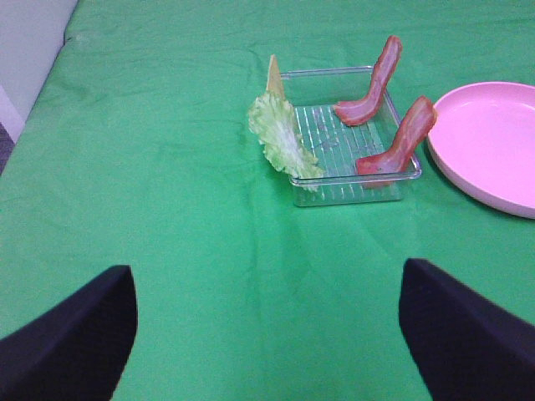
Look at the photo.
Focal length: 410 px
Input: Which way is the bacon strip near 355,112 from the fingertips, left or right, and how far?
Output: Right: 12.3 cm.
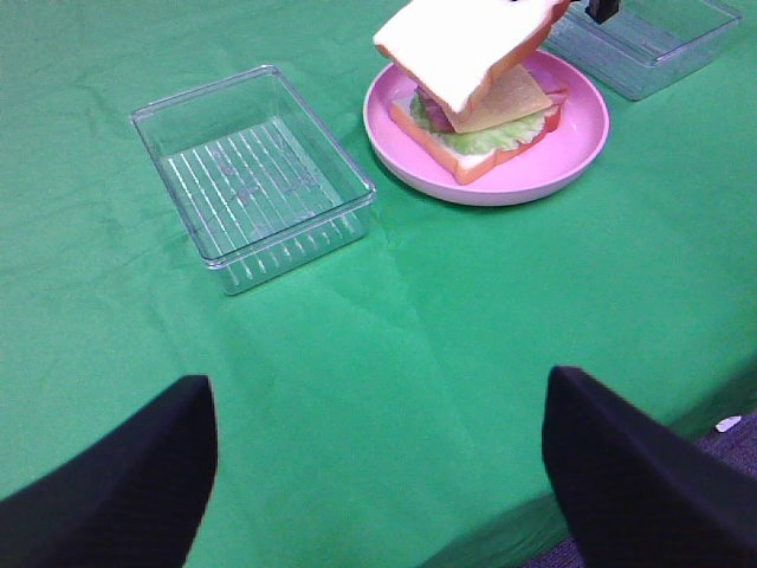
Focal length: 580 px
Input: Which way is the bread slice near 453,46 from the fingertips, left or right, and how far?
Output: Right: 6.4 cm.
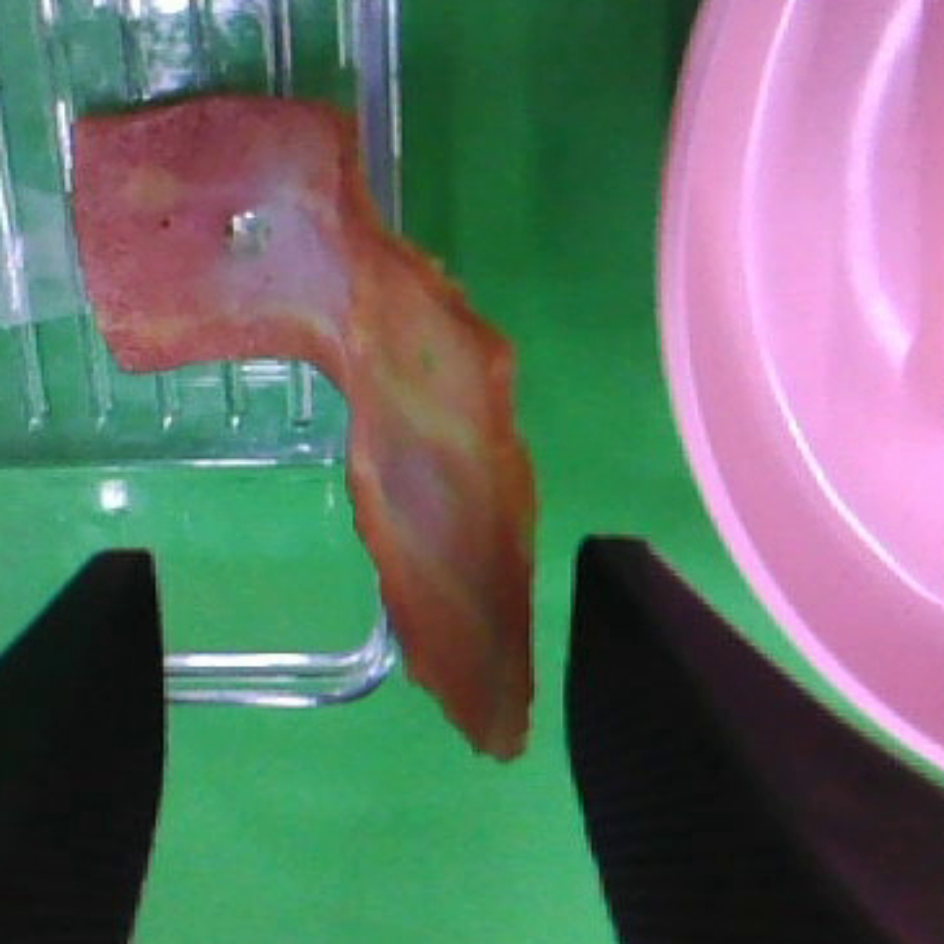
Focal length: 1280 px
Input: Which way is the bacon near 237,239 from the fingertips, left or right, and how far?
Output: Left: 1.7 cm.
